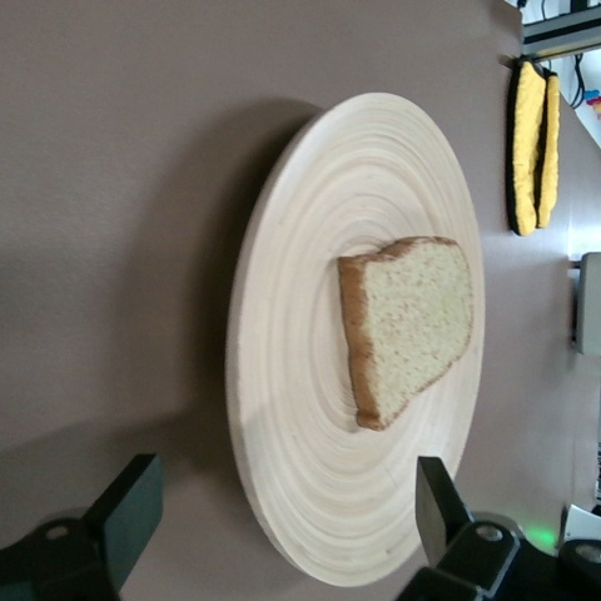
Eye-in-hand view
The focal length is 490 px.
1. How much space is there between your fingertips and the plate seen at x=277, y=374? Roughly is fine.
4 inches.
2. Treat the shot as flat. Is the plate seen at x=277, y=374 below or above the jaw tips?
Above.
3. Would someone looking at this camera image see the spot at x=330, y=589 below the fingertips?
Yes.
